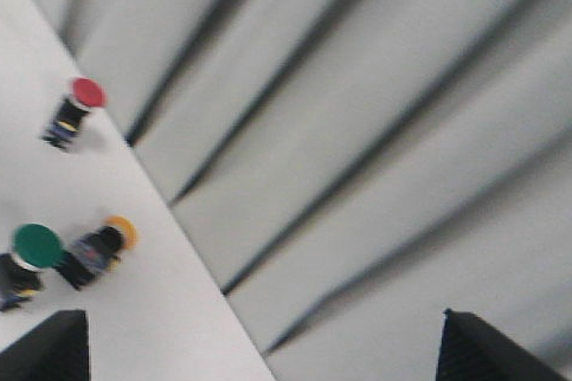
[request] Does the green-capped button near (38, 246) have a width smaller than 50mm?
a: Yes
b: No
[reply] a: Yes
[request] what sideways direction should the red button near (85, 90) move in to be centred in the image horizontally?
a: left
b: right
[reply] b: right
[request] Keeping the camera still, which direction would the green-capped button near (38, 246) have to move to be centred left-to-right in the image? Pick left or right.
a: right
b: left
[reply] a: right
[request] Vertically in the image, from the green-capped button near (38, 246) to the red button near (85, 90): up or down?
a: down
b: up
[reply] b: up
